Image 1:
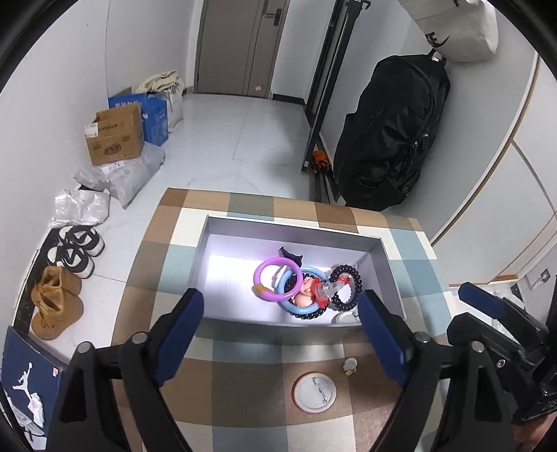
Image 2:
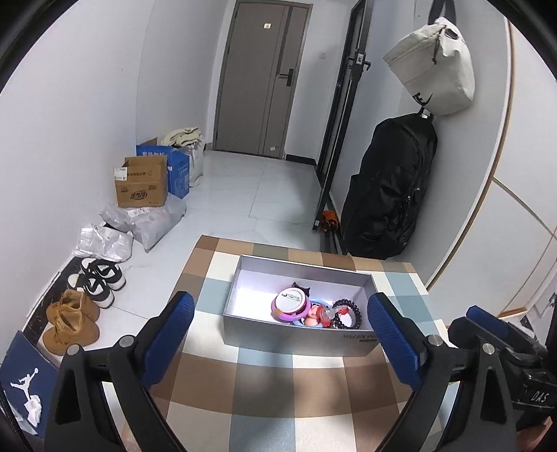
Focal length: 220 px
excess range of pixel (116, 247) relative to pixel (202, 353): 57 centimeters
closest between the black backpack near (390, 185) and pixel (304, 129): the black backpack near (390, 185)
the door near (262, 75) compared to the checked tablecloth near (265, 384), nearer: the checked tablecloth
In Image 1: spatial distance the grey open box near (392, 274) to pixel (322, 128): 139 centimeters
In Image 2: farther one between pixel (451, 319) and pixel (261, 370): pixel (451, 319)
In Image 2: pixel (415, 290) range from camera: 34 centimeters
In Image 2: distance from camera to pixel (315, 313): 25 centimeters
